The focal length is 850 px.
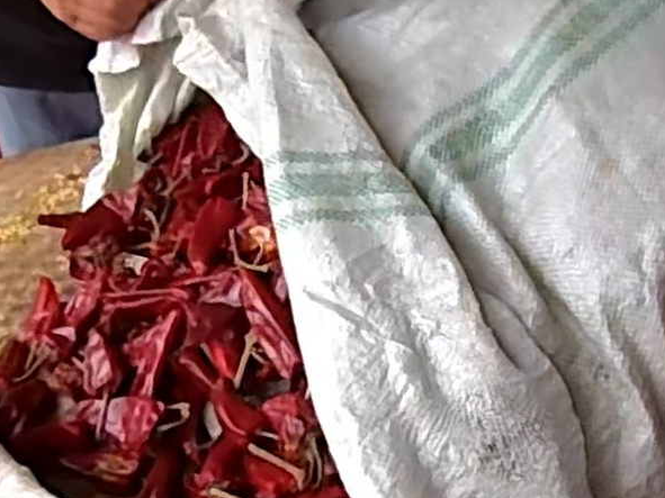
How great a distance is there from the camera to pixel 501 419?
18.84 inches

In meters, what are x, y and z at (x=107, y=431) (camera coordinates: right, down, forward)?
(-0.158, 0.133, 0.649)

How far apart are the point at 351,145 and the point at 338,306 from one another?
0.125 meters

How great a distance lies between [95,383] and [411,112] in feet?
1.005

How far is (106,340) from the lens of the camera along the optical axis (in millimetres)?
686

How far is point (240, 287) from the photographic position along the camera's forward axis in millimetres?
658

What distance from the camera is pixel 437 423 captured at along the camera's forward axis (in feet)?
1.608

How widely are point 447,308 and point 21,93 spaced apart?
733 millimetres

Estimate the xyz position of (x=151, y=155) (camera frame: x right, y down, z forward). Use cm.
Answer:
(-16.3, -8.7, 84.2)

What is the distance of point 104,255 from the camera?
753 millimetres

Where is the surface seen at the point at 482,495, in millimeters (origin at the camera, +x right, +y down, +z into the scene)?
(87, 143, 477)

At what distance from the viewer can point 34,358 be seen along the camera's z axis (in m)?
0.731

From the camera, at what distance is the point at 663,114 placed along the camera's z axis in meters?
0.533

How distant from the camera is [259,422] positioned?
602 mm

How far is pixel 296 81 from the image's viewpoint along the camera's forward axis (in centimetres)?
61.0

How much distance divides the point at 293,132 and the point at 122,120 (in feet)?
1.006

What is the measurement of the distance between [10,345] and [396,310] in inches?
14.91

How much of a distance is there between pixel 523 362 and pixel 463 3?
0.302 meters
